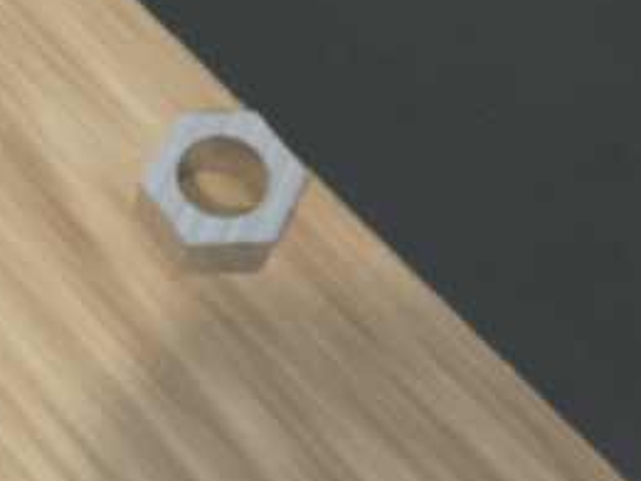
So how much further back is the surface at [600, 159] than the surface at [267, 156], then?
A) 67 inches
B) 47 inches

B)

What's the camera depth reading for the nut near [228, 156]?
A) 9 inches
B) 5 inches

A)

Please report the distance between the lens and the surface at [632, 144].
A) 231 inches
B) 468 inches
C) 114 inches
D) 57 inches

D)

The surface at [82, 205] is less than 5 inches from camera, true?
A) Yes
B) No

B)

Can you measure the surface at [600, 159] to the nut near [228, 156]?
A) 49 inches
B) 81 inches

A)

